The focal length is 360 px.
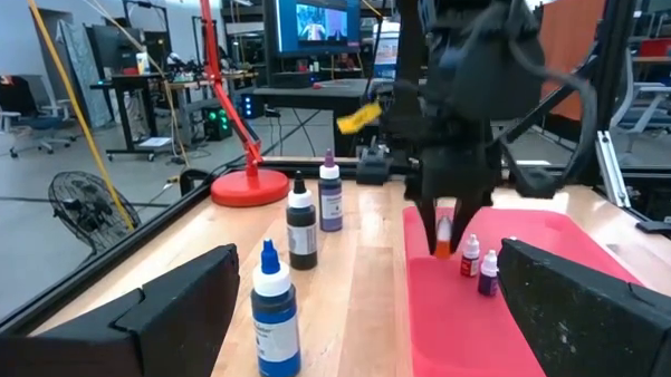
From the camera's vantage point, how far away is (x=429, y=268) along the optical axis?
17.58 inches

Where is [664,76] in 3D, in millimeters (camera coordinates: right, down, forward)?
(3225, -1099, 3531)

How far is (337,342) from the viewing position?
0.334 m

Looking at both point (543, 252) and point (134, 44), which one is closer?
point (543, 252)

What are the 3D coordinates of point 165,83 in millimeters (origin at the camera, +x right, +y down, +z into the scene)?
(-1627, -1011, 3430)

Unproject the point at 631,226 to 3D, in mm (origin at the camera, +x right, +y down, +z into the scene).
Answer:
(441, 57, 537)

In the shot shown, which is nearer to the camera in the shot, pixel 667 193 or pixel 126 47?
pixel 667 193

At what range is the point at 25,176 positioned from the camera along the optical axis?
3254 millimetres

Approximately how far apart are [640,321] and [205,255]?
0.092 meters

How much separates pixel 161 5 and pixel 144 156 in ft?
6.758

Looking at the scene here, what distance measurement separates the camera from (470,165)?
0.297 meters

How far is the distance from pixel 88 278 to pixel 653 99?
12.596ft

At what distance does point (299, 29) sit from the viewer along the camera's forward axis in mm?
1266

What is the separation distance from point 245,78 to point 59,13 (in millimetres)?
2210

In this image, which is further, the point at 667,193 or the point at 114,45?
the point at 114,45

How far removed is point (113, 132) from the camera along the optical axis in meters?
4.295

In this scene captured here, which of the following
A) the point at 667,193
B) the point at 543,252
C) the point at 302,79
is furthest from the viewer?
the point at 302,79

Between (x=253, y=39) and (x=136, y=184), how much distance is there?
2.341 m

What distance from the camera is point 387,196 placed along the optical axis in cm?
66.8

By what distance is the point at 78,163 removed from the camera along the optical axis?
11.780 ft

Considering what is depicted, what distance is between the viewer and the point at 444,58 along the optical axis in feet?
0.891

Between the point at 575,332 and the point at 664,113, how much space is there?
4.113m

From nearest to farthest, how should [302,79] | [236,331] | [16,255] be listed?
[236,331] → [302,79] → [16,255]
